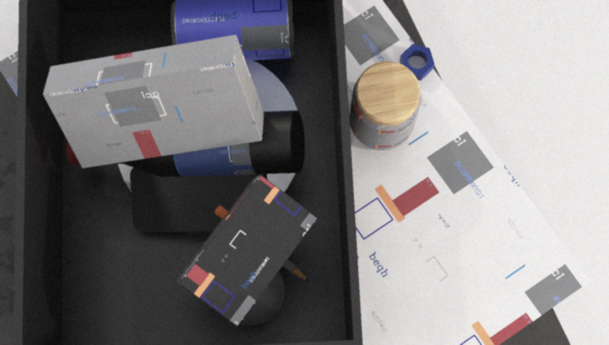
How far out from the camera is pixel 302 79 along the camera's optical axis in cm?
123.9

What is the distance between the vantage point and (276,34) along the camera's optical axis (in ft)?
3.838

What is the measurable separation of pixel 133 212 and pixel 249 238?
18.8 cm

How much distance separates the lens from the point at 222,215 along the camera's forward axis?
1.084 meters

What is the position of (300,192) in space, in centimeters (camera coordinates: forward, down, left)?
(120.7, 2.1, 0.4)

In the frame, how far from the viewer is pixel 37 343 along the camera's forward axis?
1061 millimetres

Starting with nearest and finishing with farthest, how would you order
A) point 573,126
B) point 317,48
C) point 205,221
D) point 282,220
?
1. point 282,220
2. point 205,221
3. point 317,48
4. point 573,126

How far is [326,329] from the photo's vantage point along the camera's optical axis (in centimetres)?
117.1

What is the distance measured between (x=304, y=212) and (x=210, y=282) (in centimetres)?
10.5

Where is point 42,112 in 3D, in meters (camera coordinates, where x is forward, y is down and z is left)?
(1.128, -0.058, 0.253)

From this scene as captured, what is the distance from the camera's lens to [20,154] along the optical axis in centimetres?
104.5

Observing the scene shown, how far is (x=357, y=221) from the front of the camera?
3.946 feet

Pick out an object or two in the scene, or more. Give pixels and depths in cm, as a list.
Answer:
- box [247,249]: 103.9 cm
- nut [423,54]: 123.8 cm

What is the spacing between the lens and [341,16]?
107.8cm

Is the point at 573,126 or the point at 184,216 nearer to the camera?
the point at 184,216

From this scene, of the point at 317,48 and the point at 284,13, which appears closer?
the point at 284,13

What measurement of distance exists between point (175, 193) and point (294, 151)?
144 mm

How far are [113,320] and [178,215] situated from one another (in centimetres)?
12.5
